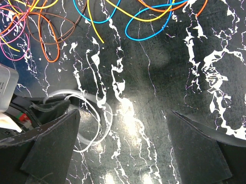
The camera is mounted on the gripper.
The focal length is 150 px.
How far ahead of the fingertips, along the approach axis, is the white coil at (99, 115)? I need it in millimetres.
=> 65 millimeters
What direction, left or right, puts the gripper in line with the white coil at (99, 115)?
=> left
